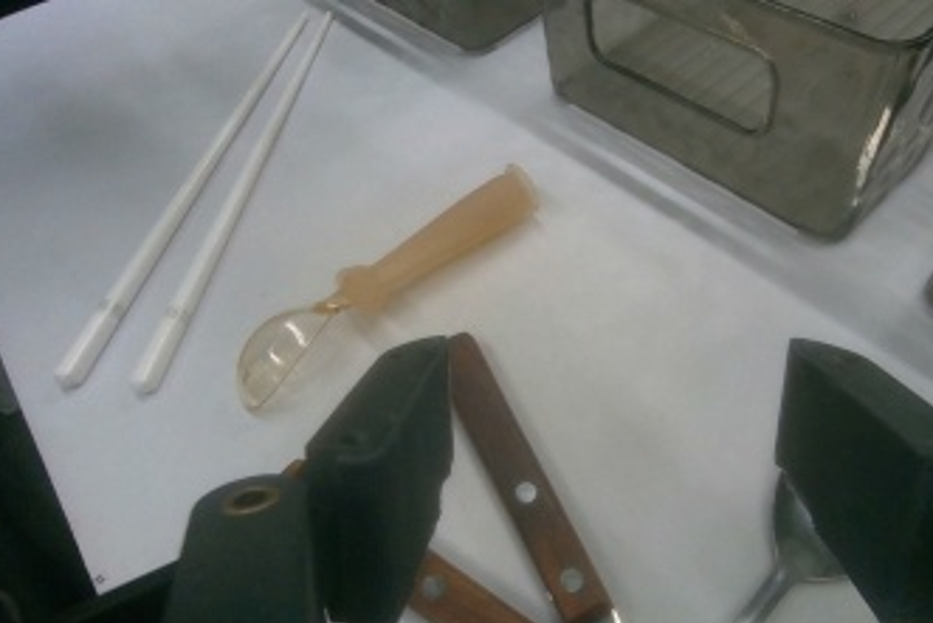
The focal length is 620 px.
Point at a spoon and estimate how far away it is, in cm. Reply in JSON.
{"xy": [497, 207], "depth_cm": 22.8}
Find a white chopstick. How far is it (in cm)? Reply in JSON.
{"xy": [97, 331], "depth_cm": 22.7}
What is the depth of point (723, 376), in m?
0.195
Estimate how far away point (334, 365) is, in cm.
21.3
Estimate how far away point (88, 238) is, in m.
0.264
